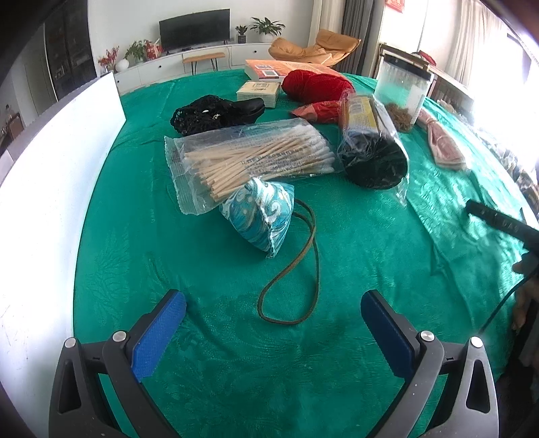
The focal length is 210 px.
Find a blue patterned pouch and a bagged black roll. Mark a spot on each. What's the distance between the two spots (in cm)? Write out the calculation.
Blue patterned pouch: at (261, 216), depth ≈ 10.5 cm
Bagged black roll: at (372, 148), depth ≈ 13.6 cm
Difference in the image plane ≈ 9.9 cm
Depth difference = 13.6 − 10.5 = 3.1 cm
Straight-line distance = √(difference in the image plane² + depth difference²) = √(9.9² + 3.1²) = 10.4 cm
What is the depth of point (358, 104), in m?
0.162
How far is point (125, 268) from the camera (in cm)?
11.5
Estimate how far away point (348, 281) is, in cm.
12.2
